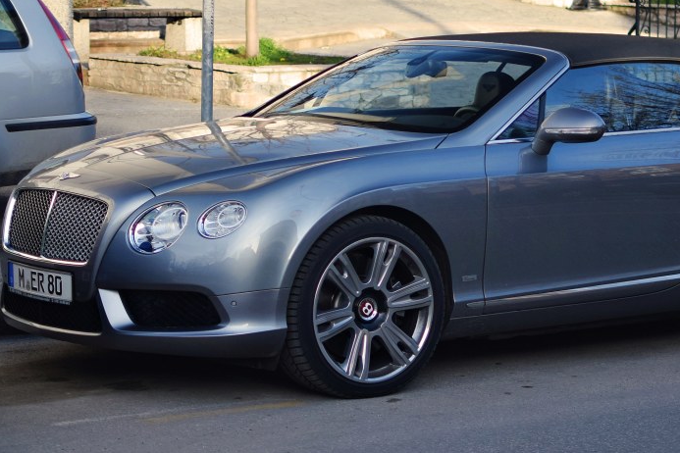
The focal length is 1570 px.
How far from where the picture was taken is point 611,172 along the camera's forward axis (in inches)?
288

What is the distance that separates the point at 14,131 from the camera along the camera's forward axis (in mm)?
10331

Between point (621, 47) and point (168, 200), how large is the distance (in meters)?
2.59

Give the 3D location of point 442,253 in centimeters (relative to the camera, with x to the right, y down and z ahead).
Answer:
(45, 12, 688)

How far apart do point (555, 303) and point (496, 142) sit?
0.81m

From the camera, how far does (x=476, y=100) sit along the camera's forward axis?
727 cm

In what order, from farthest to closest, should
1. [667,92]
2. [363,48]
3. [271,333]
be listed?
[363,48] → [667,92] → [271,333]

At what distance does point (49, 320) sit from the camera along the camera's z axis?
6.77 meters

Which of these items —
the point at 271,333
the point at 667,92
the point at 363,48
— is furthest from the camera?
the point at 363,48

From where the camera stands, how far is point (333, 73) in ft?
27.3

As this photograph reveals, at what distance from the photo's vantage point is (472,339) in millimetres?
8146

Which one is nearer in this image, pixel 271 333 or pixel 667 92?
pixel 271 333

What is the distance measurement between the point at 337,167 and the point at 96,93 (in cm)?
1170

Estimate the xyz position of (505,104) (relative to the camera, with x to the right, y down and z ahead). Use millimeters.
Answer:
(761, -561, 7181)

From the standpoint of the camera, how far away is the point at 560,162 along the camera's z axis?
7170 millimetres

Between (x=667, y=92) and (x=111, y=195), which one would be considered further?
(x=667, y=92)

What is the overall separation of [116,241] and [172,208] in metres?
0.26

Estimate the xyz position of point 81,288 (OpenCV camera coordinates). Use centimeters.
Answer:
(-105, 25, 655)

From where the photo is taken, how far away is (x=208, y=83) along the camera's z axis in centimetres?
1073

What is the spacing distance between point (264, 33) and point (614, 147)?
15031mm

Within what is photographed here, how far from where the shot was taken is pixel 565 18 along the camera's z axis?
26477 millimetres

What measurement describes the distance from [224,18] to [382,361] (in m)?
17.4
